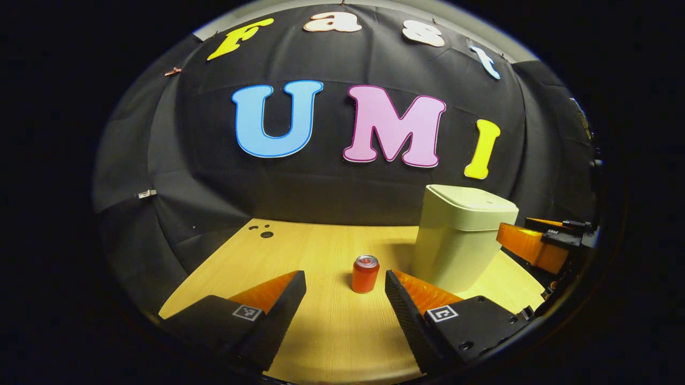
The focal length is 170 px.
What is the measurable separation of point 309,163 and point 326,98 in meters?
0.269

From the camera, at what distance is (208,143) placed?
1.714ft

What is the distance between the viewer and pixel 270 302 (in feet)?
0.290

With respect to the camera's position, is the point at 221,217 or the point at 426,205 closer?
the point at 426,205

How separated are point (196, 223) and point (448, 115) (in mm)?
1195

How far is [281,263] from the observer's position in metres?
0.484

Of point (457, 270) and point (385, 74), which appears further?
point (385, 74)

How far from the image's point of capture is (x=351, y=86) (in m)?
0.454

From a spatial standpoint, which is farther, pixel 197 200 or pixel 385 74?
pixel 197 200

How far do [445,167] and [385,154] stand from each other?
0.817ft

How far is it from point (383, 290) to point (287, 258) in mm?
320

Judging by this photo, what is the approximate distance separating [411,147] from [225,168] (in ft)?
2.397

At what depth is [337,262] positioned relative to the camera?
510 millimetres

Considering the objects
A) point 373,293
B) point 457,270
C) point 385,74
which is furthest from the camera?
point 385,74

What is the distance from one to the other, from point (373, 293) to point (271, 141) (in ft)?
2.071

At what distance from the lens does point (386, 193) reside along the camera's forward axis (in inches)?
25.16

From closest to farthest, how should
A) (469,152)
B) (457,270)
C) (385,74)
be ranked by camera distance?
1. (457,270)
2. (385,74)
3. (469,152)

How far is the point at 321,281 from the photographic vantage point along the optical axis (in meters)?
0.423

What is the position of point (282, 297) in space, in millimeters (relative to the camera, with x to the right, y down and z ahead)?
(-43, 79, 99)

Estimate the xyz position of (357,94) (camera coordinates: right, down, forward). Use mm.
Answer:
(49, -392, 464)

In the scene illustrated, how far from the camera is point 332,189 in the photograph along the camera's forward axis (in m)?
0.637

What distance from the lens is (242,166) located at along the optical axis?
58.3 cm

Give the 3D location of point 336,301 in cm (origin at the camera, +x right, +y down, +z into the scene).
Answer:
(-1.5, 28.5, 35.3)
